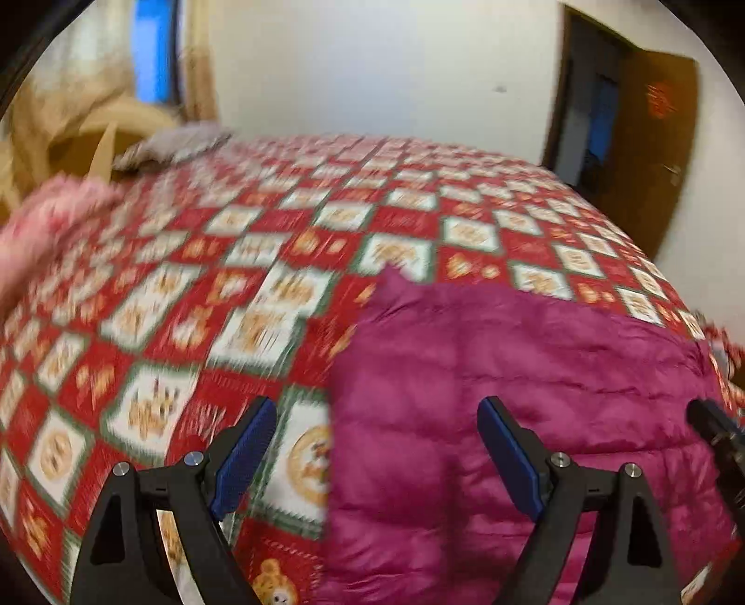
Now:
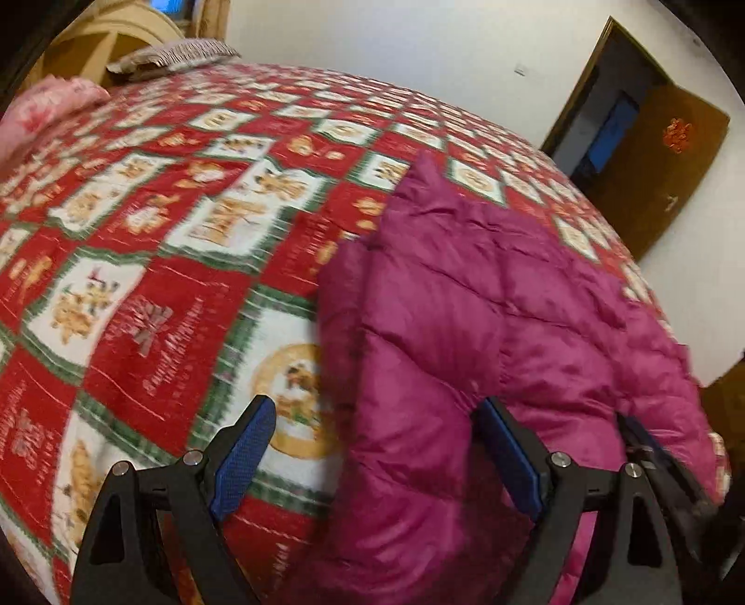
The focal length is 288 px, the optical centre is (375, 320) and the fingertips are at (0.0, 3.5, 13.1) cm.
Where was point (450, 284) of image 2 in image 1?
[411, 365]
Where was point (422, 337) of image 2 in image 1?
[385, 411]
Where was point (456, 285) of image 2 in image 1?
[417, 365]
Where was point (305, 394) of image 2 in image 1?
[327, 462]
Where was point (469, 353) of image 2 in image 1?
[427, 415]
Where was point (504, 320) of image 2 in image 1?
[459, 384]
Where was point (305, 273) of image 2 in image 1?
[320, 372]
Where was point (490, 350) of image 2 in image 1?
[446, 410]
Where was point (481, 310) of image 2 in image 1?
[439, 379]
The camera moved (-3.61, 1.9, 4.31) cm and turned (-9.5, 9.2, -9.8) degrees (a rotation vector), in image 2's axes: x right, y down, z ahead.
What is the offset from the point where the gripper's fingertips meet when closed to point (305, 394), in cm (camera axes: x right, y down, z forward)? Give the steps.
Same point in image 1: (327, 462)
Lens distortion: too large to triangulate
Estimated depth ~ 11.4 cm
Right of the camera ~ -2.9 cm
Down from the camera ~ 3.1 cm
Offset = (right, down, depth) - fingertips = (-2.9, 3.1, 11.4) - (0.0, 3.5, 13.1) = (-2.9, -0.4, -1.7) cm
Between the fingers? maybe
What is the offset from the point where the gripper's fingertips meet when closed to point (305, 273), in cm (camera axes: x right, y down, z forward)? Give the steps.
Same point in image 1: (320, 372)
Lens distortion: small
Without the rotation = (320, 372) rotated by (9.5, -9.2, 9.8) degrees = (267, 311)
Shift in x = 267 - 305 = -38 px
Pixels from centre = 267 - 375 = -108 px
Depth = (focal length * move right - pixels from centre * move ahead) / shift = (288 * (-3.61) - (-108) * 4.31) / (-38) = (-1039.68 - (-465.48)) / (-38) = -574.2 / (-38) = 15.1 cm
Right of the camera = (x - centre x) * depth / focal length = (305 - 375) * 15.1 / 288 = -3.7 cm
Down from the camera = (y - centre y) * depth / focal length = (273 - 320) * 15.1 / 288 = -2.5 cm
Offset = (right, down, depth) - fingertips = (-3.7, -2.5, 15.1) - (0.0, 3.5, 13.1) = (-3.7, -6.0, 2.0) cm
Between the fingers? no
